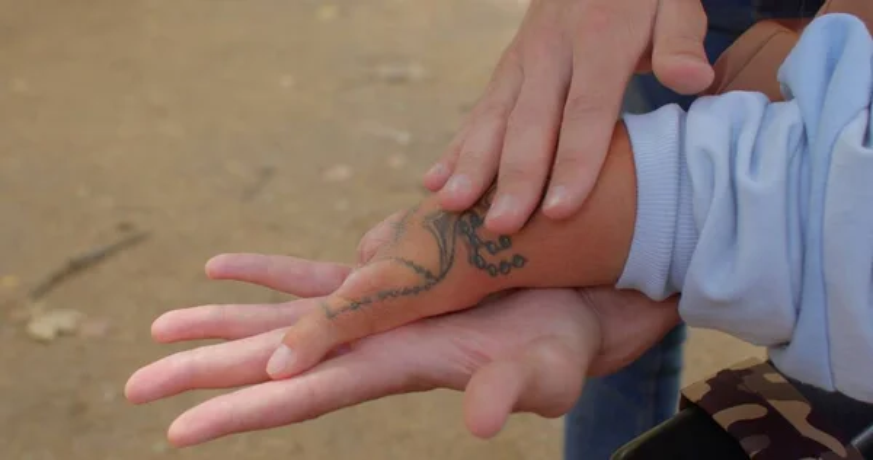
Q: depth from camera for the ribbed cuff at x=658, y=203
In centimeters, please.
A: 63.4
